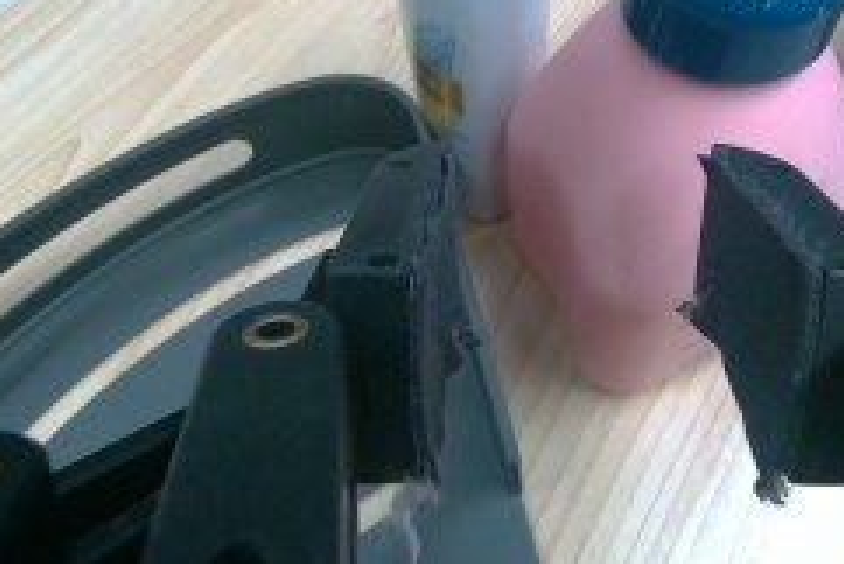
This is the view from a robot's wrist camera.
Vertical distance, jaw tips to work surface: 0.112 metres.
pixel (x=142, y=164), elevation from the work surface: 0.037 metres.
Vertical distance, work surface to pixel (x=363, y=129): 0.017 metres.
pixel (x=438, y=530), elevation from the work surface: 0.000 metres.
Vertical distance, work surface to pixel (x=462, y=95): 0.063 metres.
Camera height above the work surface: 0.212 metres.
